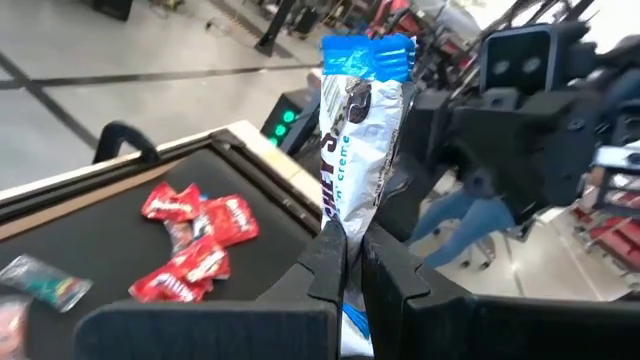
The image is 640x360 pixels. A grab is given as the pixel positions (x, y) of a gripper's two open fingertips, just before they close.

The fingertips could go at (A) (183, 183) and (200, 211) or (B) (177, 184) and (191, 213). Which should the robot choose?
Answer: A

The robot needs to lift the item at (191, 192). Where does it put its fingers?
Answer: [[183, 180], [201, 214]]

